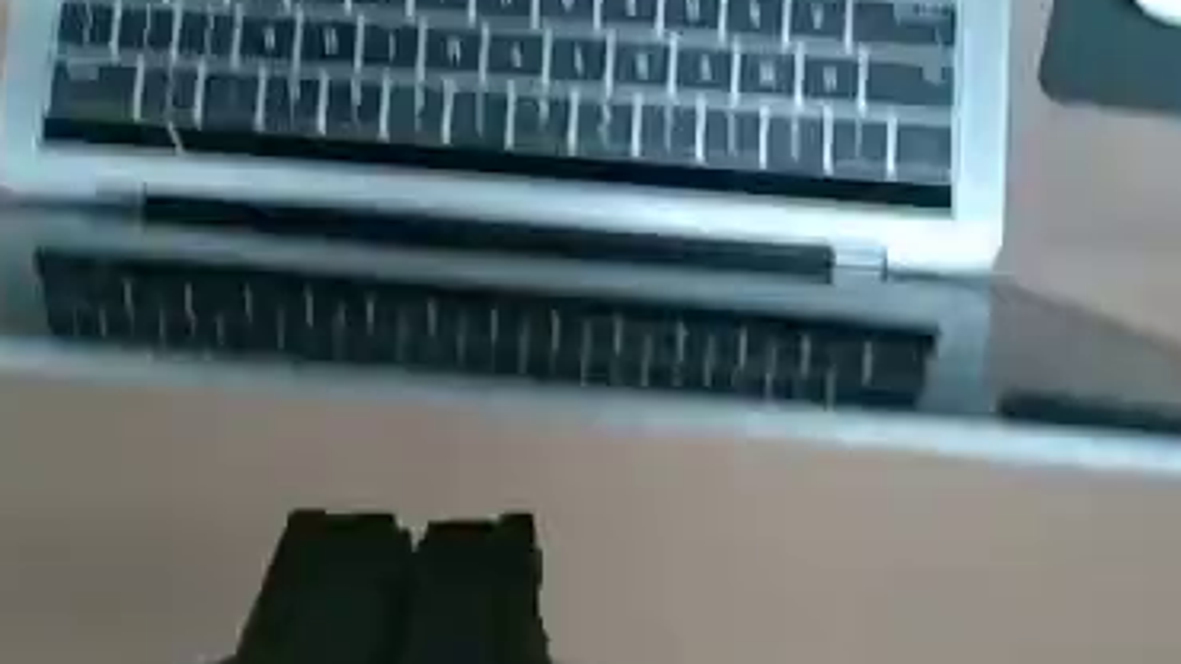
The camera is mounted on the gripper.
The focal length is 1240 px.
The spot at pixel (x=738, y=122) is eight centimetres above the table.
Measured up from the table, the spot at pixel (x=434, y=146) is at eight centimetres.
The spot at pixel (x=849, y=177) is eight centimetres above the table.
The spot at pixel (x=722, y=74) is seven centimetres above the table.
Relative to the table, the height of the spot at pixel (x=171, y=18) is seven centimetres.
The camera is forty-five centimetres above the table.
